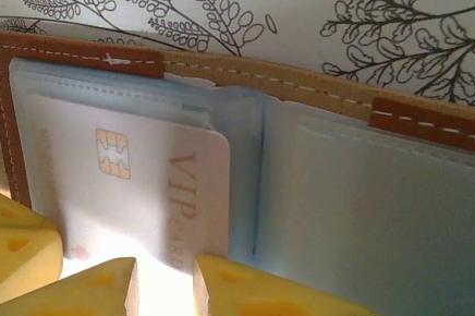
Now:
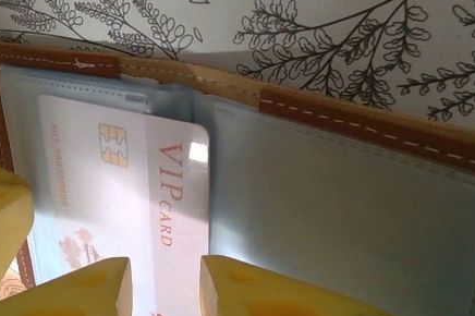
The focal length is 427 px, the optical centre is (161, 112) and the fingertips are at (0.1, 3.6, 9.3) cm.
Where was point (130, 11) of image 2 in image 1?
out of view
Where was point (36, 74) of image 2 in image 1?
[56, 72]
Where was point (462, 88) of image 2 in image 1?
out of view
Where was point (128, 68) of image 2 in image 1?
[174, 65]
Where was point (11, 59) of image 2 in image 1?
[24, 52]
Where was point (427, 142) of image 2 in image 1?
out of view
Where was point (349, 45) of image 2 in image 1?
out of view
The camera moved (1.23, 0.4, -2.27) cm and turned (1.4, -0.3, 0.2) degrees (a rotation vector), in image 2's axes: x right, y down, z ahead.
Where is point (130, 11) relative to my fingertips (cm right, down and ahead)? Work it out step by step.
In image 1: out of view, so can't triangulate
Depth by eye ≈ 11.1 cm
Right of the camera = (x - centre x) × depth / focal length = (130 - 161) × 11.1 / 427 = -0.8 cm
Down from the camera = (y - centre y) × depth / focal length = (11 - 112) × 11.1 / 427 = -2.6 cm
Offset = (right, down, depth) - fingertips = (-0.8, -2.6, 11.1) - (0.1, 3.6, 9.3) = (-0.9, -6.2, 1.8) cm
Would closing now pinch that exact spot? no
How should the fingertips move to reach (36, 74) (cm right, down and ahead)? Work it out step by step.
In image 1: (56, 72)
Lens distortion: small
With the camera's turn undone = (56, 72) rotated by (-1.4, 0.3, -0.2) degrees = (58, 83)
Parallax in x = 58 - 36 = 22 px
Pixels from centre = 58 - 161 = -103 px
Depth = (focal length × move right - pixels from centre × move ahead) / parallax = (427 × 1.23 - (-103) × (-2.27)) / 22 = (525.21 - 233.81) / 22 = 291.4 / 22 = 13.2 cm
Right of the camera = (x - centre x) × depth / focal length = (36 - 161) × 13.2 / 427 = -3.9 cm
Down from the camera = (y - centre y) × depth / focal length = (74 - 112) × 13.2 / 427 = -1.2 cm
Offset = (right, down, depth) - fingertips = (-3.9, -1.2, 13.2) - (0.1, 3.6, 9.3) = (-4.0, -4.8, 3.9) cm
Would closing now pinch that exact spot? no
